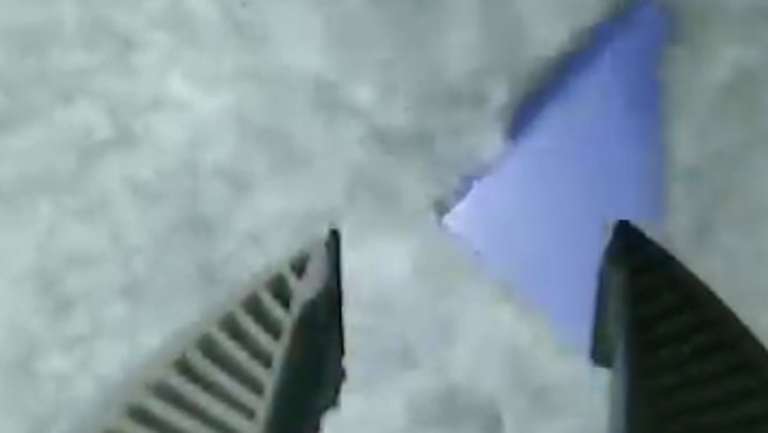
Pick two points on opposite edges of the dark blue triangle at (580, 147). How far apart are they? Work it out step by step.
Real size: about 2.7 cm
Edges: (520, 103), (662, 207)
Size in the image = sqrt((662 - 520)^2 + (207 - 103)^2) = 176 px
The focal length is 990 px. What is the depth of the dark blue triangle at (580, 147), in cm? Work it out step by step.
Distance = focal length * real size / size in the image = 990 * 2.7 / 176 = 15.2 cm
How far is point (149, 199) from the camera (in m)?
0.15
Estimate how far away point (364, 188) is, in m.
0.15
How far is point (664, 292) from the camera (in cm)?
11.2
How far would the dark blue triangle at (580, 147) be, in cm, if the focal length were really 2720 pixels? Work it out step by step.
Distance = focal length * real size / size in the image = 2720 * 2.7 / 176 = 41.7 cm
